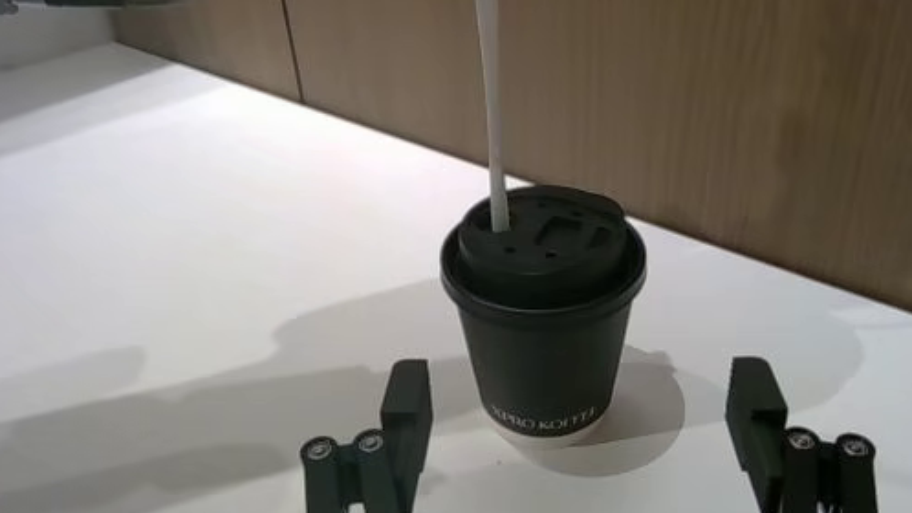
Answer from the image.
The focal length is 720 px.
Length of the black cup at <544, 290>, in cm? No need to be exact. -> 11
